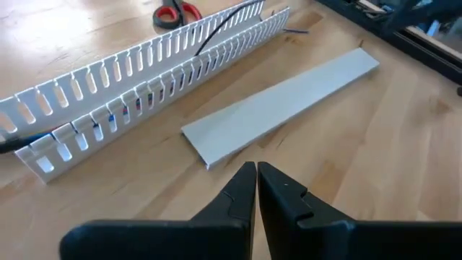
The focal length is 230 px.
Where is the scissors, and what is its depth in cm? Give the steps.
Location: (167, 10)
Edges: (153, 14), (201, 14)
Span in pixels = 201 − 153 = 48 px
True span ≈ 7.3 cm
Depth = focal length × true span ÷ span in pixels = 230 × 7.3 ÷ 48 = 35.0 cm
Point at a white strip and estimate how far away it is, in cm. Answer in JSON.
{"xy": [58, 151], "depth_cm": 18.5}
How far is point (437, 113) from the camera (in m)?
0.399
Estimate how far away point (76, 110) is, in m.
0.225
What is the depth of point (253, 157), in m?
0.253
